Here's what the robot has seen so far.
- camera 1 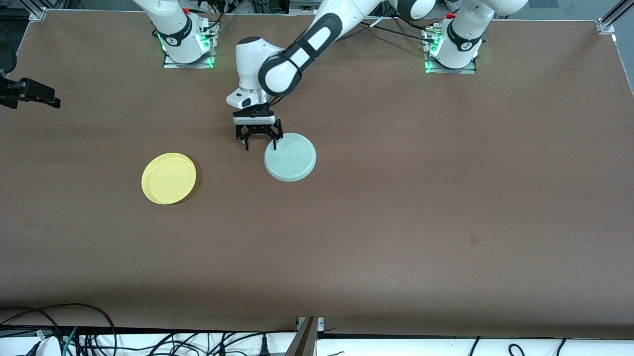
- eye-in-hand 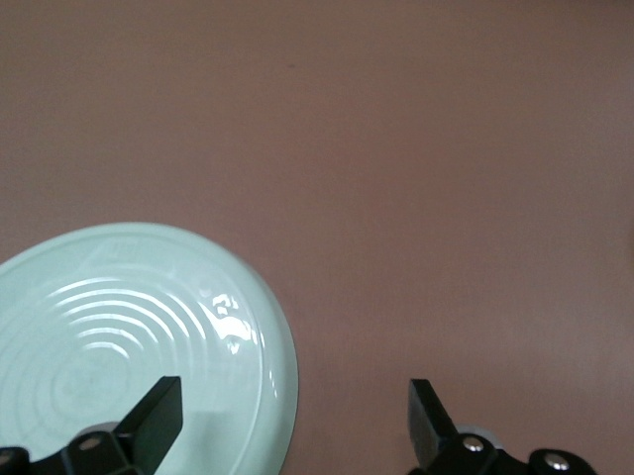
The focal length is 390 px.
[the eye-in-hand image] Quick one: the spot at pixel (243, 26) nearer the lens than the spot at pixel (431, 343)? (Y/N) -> N
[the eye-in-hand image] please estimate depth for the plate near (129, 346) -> 18.0 cm
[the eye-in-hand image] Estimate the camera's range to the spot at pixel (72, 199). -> 23.5 cm
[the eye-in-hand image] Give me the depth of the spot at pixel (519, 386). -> 19.1 cm
